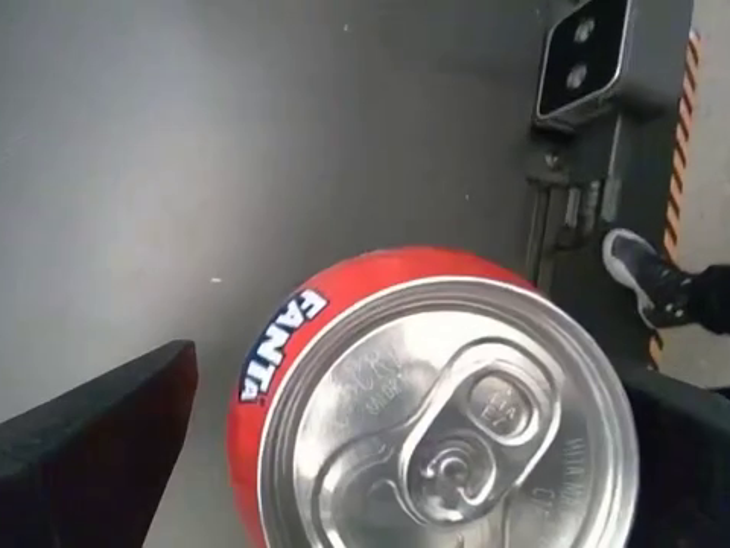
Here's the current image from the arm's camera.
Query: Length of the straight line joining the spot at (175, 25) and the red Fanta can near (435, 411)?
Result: approximately 18.6 cm
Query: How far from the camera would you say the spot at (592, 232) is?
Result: approximately 19.3 cm
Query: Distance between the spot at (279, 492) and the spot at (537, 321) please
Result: approximately 4.3 cm
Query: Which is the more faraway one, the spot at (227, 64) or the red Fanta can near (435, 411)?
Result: the spot at (227, 64)
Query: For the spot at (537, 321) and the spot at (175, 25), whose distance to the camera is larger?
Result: the spot at (175, 25)
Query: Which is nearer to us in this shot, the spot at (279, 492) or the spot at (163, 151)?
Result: the spot at (279, 492)
